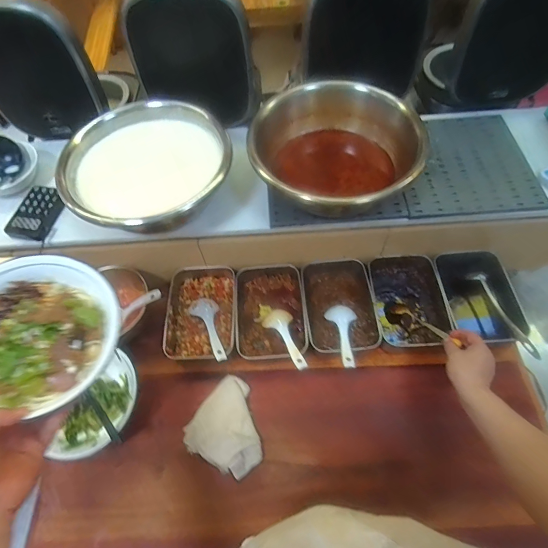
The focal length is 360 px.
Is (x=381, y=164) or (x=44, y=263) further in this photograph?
(x=381, y=164)

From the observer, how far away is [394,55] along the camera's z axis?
31.49 inches

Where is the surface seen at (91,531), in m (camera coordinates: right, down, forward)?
(-0.333, 0.469, 0.651)

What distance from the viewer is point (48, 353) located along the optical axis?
45.9cm

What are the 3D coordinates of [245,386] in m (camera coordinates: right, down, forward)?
(-0.059, 0.237, 0.756)

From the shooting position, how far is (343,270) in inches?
34.12

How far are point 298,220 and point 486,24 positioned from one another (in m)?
0.543

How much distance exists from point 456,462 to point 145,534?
58.6cm

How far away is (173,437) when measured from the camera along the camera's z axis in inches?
28.50

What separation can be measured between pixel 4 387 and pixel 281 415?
1.585 feet

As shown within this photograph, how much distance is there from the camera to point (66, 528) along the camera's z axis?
654 mm

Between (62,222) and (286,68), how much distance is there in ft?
5.338

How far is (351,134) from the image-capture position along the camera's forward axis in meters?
0.785

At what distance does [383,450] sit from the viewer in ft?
2.288

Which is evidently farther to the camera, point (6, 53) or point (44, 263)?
point (6, 53)

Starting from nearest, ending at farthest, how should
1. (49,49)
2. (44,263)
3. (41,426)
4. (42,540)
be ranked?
(41,426)
(44,263)
(42,540)
(49,49)

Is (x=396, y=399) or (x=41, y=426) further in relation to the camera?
(x=396, y=399)

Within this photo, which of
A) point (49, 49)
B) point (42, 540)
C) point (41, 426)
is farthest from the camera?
point (49, 49)

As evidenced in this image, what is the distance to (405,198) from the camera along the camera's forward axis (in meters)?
0.754

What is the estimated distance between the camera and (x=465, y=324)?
2.903 feet

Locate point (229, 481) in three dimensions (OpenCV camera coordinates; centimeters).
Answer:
(-8.4, 39.2, 67.8)

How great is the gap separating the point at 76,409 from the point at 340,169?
74.2 centimetres

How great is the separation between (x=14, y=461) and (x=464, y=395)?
0.644m
